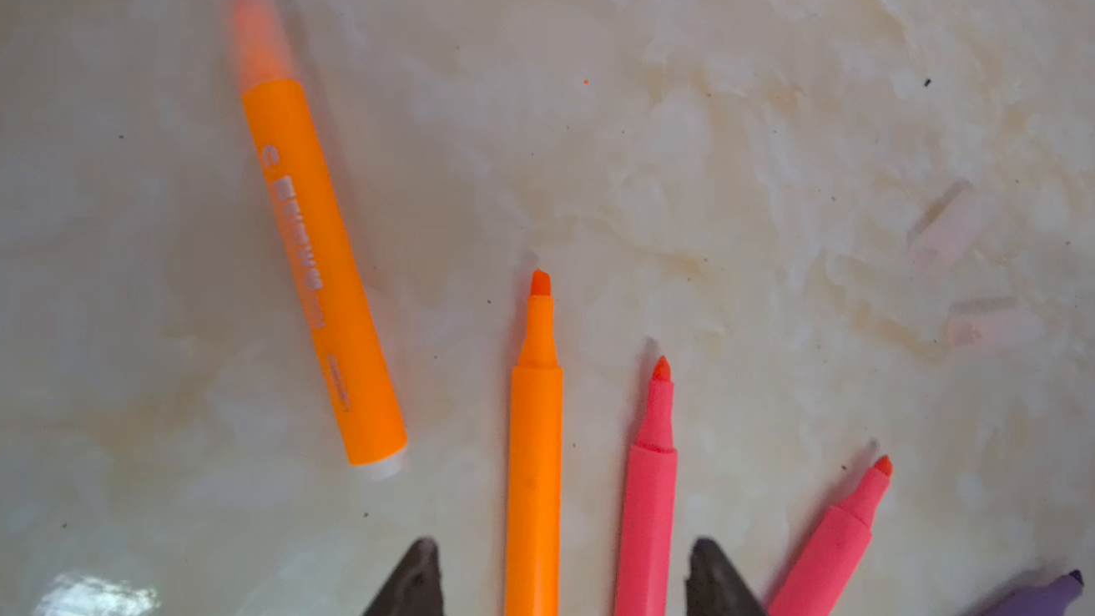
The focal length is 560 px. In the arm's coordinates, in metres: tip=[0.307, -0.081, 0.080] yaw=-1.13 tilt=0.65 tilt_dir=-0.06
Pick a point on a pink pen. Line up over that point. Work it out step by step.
Pink pen: pixel (650, 469)
Where the gripper would land: (467, 462)
Offset right in the image ≈ 0.053 m
Offset up in the image ≈ -0.004 m
Image right, in the arm's axes = (cos(yaw), sin(yaw)) = (cos(-1.13), sin(-1.13)) = (0.427, -0.904)
Image up, in the arm's axes = (-sin(yaw), cos(yaw)) = (0.904, 0.427)
Move = offset right · image right + offset up · image up = 0.053 · (0.427, -0.904) + (-0.004) · (0.904, 0.427) = (0.019, -0.050) m
New position = tip + move = (0.307, -0.081) + (0.019, -0.050) = (0.326, -0.131) m
Length of the move = √(0.019² + (-0.050)²) = 0.053 m
Lined up already (within 0.02 m)? 0.053 ≥ 0.02, so no
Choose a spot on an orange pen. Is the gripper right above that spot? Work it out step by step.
Orange pen: pixel (327, 281)
Where the gripper would land: (467, 462)
Offset right in the image ≈ -0.038 m
Offset up in the image ≈ 0.048 m
Image right, in the arm's axes = (cos(yaw), sin(yaw)) = (cos(-1.13), sin(-1.13)) = (0.427, -0.904)
Image up, in the arm's axes = (-sin(yaw), cos(yaw)) = (0.904, 0.427)
Move = offset right · image right + offset up · image up = -0.038 · (0.427, -0.904) + 0.048 · (0.904, 0.427) = (0.027, 0.055) m
New position = tip + move = (0.307, -0.081) + (0.027, 0.055) = (0.334, -0.026) m
Length of the move = √(0.027² + 0.055²) = 0.061 m
Lined up (within 0.02 m)? 0.061 ≥ 0.02, so no
